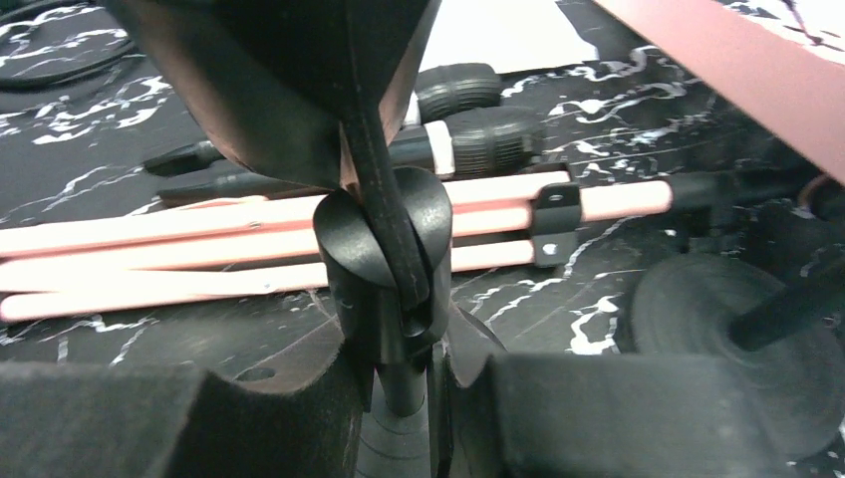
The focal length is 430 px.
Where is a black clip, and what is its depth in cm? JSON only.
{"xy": [555, 208], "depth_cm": 23.0}
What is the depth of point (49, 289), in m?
0.217
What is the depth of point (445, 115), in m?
0.284
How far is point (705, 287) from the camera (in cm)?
22.8
